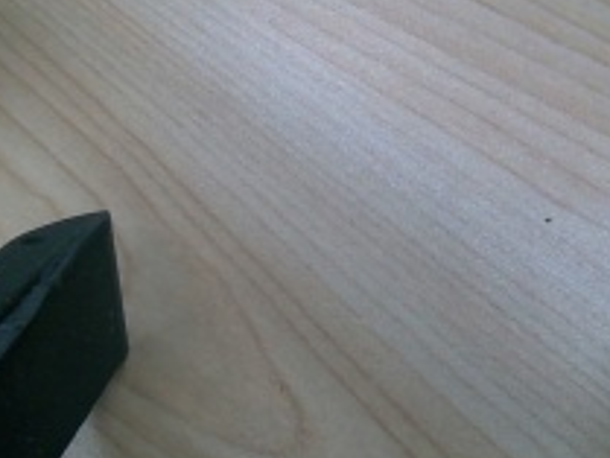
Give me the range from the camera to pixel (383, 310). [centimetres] 11.2
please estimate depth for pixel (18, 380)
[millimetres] 67
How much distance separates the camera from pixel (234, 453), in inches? 4.2
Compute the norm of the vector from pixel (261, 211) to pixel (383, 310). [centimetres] 3.0
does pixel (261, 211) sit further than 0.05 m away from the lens Yes
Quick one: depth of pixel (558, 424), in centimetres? 10.2
